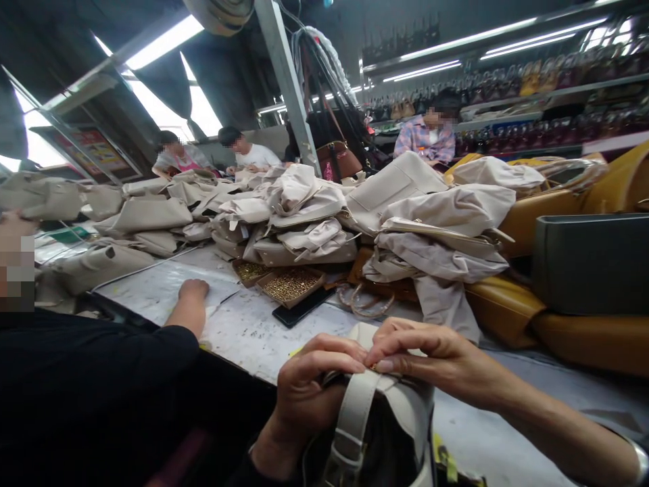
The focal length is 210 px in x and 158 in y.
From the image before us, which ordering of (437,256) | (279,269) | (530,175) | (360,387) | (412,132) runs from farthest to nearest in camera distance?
(412,132)
(279,269)
(530,175)
(437,256)
(360,387)

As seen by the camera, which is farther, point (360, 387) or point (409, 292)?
point (409, 292)

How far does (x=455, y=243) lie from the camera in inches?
14.96

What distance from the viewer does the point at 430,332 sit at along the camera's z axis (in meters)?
0.216

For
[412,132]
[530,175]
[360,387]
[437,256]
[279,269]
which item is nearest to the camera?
[360,387]

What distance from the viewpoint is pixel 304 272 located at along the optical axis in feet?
2.135

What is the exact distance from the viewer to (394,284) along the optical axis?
48.0cm

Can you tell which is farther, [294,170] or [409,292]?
[294,170]

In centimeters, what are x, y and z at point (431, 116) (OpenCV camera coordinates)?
(73.2, -115.5, 145.1)

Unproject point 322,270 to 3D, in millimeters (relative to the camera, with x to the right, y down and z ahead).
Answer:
(-6, 103, 615)

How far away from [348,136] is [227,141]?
1311mm

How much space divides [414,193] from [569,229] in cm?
29.1

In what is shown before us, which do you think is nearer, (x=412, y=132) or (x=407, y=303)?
(x=407, y=303)

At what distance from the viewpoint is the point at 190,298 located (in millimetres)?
572

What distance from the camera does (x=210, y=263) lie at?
83.1cm

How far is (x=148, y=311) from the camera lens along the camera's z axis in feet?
2.089

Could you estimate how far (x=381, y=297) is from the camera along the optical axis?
0.521 metres

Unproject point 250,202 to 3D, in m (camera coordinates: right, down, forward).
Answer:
(-0.239, -0.175, 0.673)

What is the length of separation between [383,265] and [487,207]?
0.888 ft

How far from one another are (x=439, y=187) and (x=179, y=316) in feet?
2.609

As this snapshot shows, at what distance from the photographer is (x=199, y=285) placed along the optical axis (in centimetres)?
64.2

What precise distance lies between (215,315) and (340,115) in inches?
39.28

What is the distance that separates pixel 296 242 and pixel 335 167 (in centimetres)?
58.4
